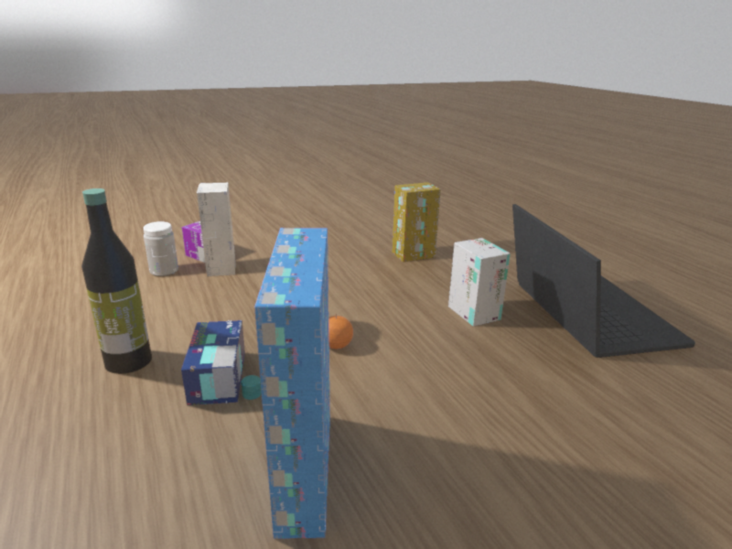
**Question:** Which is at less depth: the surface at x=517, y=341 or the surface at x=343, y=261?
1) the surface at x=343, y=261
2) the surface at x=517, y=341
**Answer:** 2

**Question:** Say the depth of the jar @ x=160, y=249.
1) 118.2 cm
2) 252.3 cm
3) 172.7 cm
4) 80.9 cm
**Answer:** 1

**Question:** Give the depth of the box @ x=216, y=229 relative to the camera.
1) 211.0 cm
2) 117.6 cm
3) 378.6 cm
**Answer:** 2

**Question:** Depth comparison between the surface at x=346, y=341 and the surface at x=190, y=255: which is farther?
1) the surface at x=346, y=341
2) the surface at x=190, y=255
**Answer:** 2

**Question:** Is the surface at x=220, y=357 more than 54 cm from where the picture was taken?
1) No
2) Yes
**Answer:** 2

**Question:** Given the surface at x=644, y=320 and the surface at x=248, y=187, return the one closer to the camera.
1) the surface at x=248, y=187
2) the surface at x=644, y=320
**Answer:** 2

